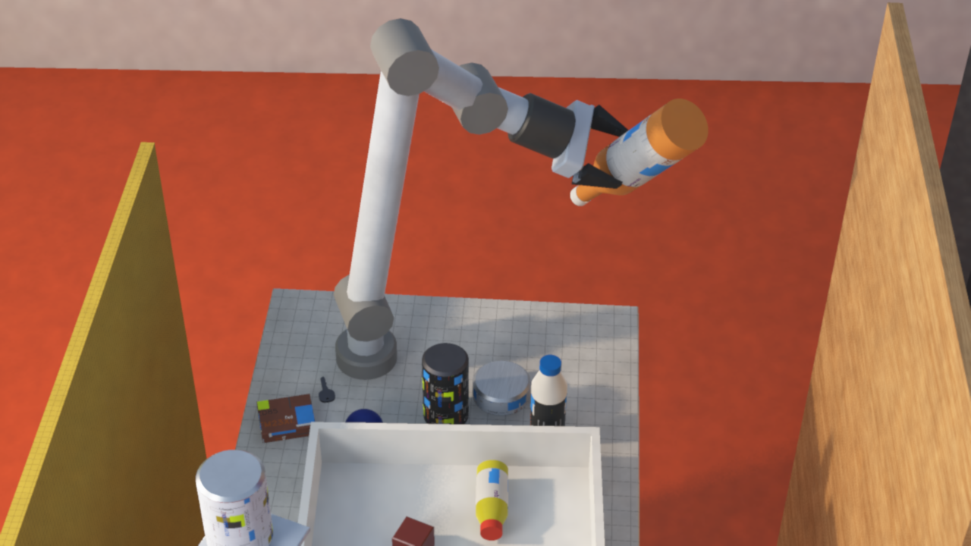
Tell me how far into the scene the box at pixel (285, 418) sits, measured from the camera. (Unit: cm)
234 centimeters.
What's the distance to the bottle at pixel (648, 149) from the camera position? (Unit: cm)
226 centimeters.
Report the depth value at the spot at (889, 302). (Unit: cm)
205 centimeters.
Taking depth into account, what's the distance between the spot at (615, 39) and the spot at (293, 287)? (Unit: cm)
121 centimeters.
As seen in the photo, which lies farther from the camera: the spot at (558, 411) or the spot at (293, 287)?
The spot at (293, 287).
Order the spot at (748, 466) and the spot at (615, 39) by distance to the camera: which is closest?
The spot at (748, 466).
